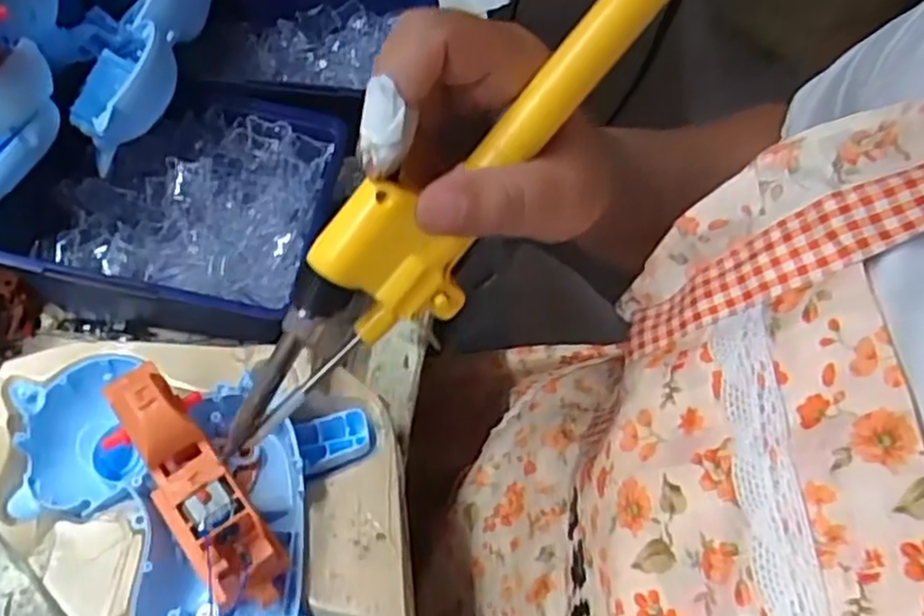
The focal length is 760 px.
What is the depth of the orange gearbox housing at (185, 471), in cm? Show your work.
Opposite edges: (120, 377), (269, 603)
True size: about 10.1 cm
Apparent size = sqrt((269 - 120)^2 + (603 - 377)^2) = 271 px
Distance from the camera = focal length * true size / apparent size = 760 * 10.1 / 271 = 28.3 cm
